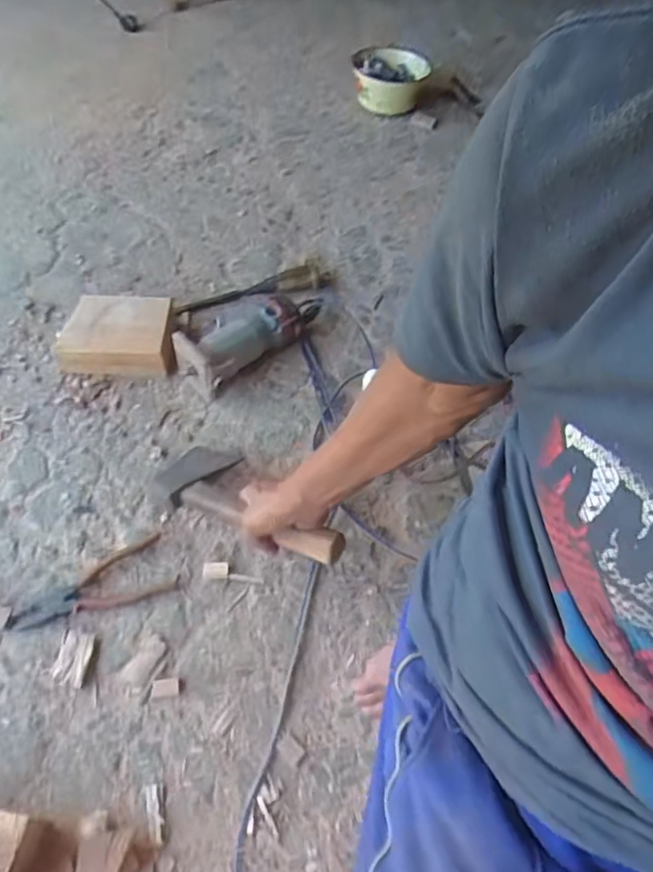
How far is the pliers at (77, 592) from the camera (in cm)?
76.5
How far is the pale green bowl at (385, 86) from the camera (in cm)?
147.8
